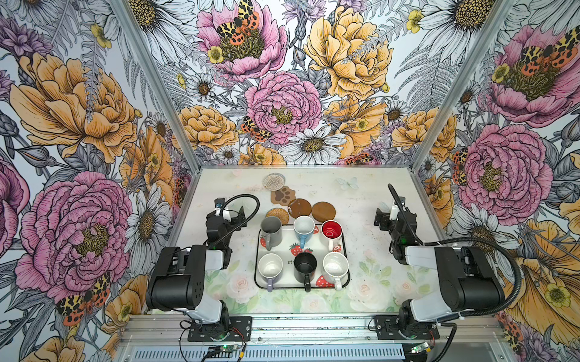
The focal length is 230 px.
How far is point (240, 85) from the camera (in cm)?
95.3
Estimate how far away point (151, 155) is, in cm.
90.4
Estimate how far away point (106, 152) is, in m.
0.688
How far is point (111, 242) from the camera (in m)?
0.704
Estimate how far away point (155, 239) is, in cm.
92.3
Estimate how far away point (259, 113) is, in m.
1.046
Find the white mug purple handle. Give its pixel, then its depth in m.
(270, 266), 0.875 m
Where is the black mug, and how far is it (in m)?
(305, 263), 0.879 m
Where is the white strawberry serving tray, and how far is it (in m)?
(317, 244), 0.951 m
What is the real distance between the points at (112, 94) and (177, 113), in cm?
33.1
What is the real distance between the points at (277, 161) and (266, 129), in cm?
21.9
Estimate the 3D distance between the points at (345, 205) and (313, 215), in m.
0.164
